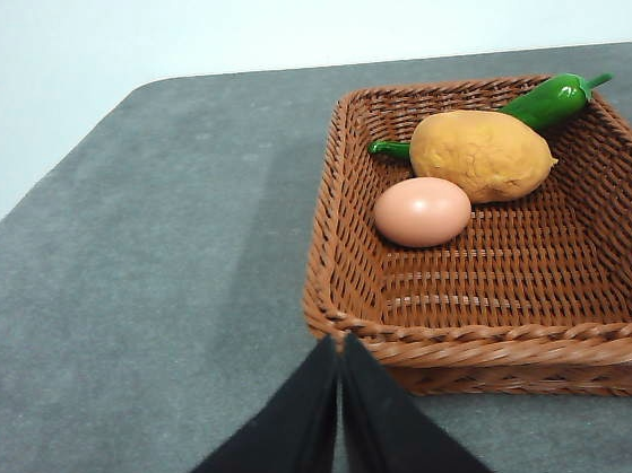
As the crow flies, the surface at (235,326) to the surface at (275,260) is 64 mm.
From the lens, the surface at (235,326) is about 300 mm away.
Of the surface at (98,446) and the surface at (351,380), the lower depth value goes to the surface at (351,380).
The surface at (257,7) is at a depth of 678 mm.
